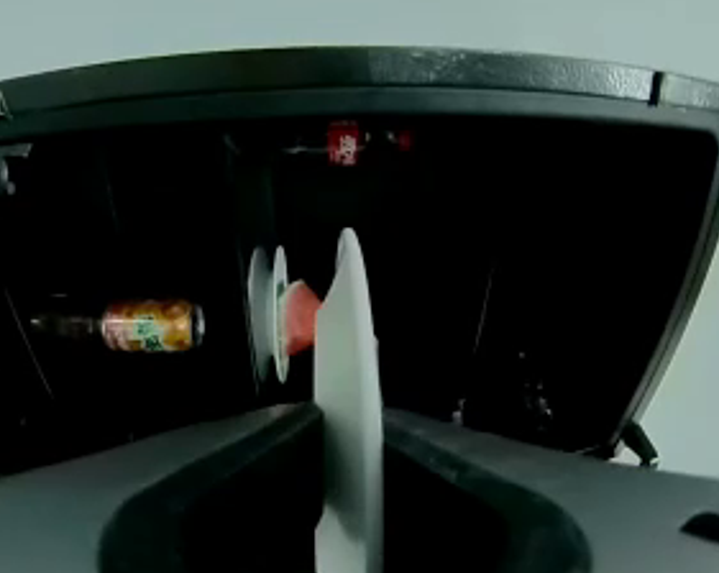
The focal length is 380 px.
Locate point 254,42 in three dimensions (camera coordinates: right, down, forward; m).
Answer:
(-0.051, -0.120, 0.162)

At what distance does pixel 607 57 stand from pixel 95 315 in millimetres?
547

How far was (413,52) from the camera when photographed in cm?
17.1

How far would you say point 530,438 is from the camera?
385 mm

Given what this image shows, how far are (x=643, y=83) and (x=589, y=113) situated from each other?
0.046 m

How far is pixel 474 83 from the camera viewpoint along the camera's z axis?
180mm

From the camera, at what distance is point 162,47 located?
15.7 centimetres

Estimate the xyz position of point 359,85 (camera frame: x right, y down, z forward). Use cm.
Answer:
(0.1, -9.9, 17.5)

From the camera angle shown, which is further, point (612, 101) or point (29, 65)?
point (612, 101)

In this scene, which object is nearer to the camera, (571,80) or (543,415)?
(571,80)

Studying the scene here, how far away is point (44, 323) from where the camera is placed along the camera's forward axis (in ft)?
1.335

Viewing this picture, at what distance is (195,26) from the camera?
0.509 feet

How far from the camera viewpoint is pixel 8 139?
0.163 meters

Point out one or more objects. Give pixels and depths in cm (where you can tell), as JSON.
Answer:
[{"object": "plate", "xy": [344, 420]}, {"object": "fridge shelves", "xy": [142, 328], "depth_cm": 41.3}]

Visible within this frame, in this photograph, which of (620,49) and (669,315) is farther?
(669,315)

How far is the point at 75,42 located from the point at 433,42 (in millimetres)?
192

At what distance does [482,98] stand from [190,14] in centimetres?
15.8

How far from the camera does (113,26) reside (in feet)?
0.486
